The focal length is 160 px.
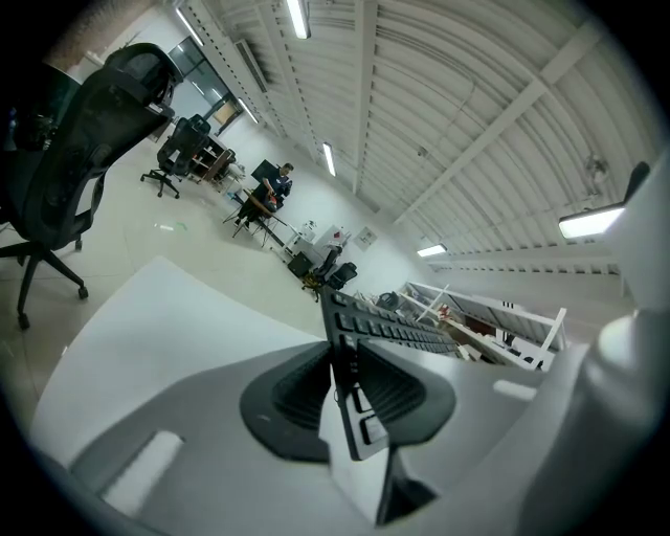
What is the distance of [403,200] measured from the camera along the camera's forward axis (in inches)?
126.60

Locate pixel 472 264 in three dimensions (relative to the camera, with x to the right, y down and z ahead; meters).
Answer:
(2.985, -0.041, 2.898)

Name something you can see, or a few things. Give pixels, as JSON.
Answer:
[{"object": "keyboard", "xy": [389, 334]}]

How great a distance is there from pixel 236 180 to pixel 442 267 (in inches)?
265.52

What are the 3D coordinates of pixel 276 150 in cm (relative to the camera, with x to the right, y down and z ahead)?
(-199.7, -380.2, 431.9)

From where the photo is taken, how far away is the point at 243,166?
3.850 metres

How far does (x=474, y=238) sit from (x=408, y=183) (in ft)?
5.106

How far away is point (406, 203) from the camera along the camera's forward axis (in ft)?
10.522

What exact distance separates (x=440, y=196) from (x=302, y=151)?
4.382 m

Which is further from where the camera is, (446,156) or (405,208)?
(405,208)

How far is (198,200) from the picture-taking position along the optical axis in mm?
2198

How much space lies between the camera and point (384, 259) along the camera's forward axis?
4240 millimetres

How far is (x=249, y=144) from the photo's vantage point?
4.284 m

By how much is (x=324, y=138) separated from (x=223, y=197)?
299.5cm

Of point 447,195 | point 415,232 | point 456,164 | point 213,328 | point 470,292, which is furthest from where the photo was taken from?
point 415,232

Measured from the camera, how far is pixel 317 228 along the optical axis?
430.3cm

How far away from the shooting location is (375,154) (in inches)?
101.85

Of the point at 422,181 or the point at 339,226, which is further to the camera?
the point at 339,226
